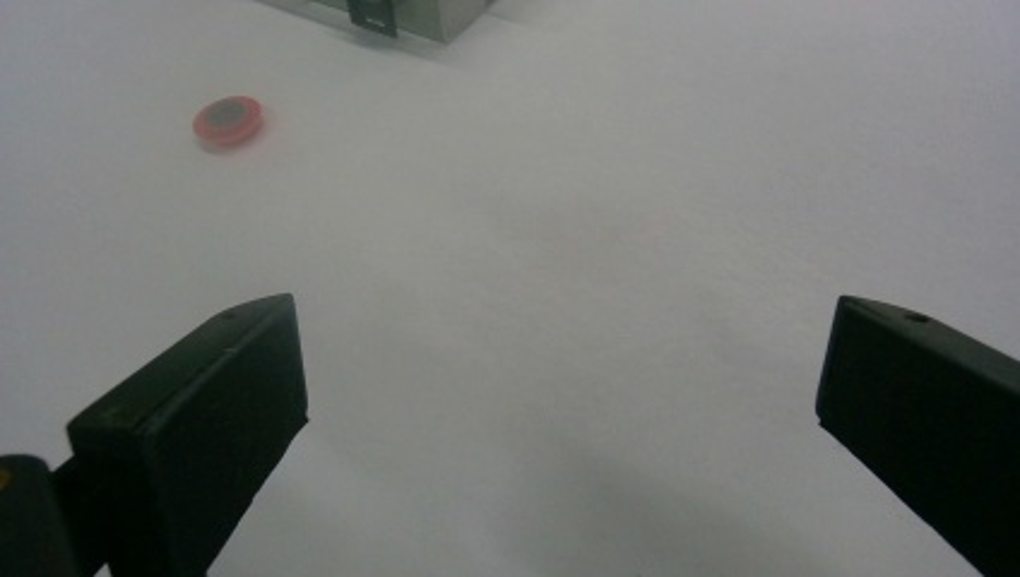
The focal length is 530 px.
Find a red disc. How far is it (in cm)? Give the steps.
Location: (227, 121)
Opposite edges: (193, 121), (261, 121)
Span in the image = 261 - 193 = 68 px
Actual span ~ 3.1 cm
Depth = focal length * actual span / span in the image = 530 * 3.1 / 68 = 24.2 cm
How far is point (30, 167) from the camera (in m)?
0.225
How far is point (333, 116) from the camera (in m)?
0.233
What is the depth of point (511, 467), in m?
0.146
